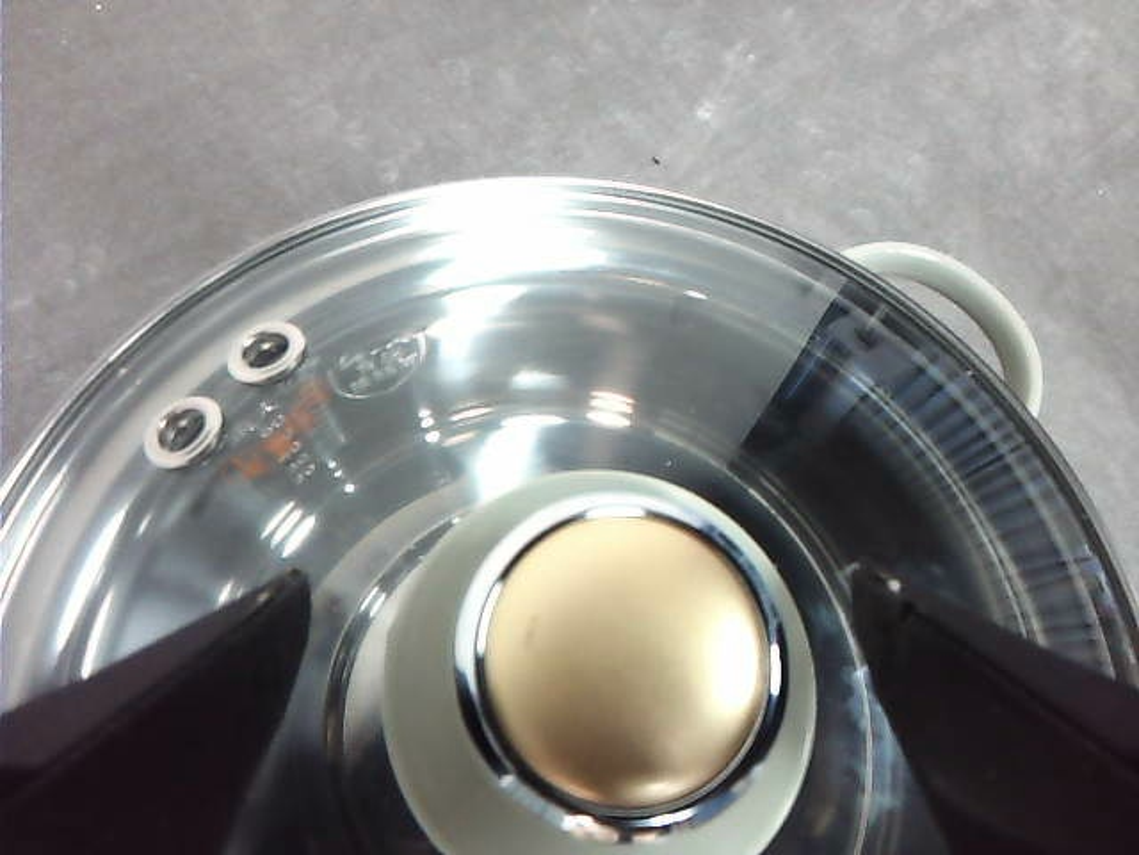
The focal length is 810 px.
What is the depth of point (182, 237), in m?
0.345
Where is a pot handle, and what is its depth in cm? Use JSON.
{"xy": [931, 268], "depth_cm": 22.9}
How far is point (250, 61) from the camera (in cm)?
38.3
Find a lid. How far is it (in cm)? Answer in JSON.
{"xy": [440, 348], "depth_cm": 20.7}
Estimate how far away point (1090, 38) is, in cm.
43.9
